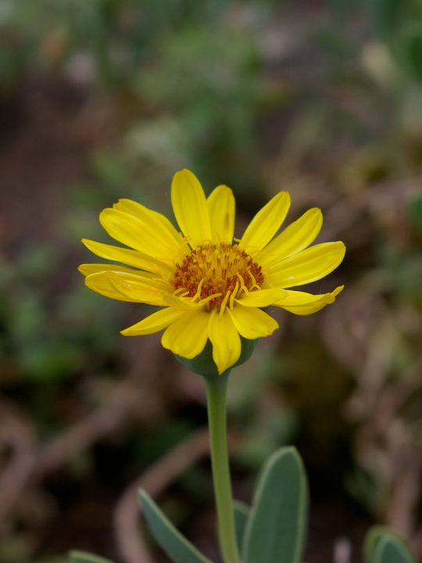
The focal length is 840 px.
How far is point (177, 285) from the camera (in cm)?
15.9
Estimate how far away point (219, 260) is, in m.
0.158
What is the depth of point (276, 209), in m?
0.165
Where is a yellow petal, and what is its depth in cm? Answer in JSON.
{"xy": [127, 256], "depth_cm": 15.7}
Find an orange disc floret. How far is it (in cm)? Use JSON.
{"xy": [216, 274], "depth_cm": 15.7}
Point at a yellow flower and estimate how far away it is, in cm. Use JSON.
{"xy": [210, 268], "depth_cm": 15.6}
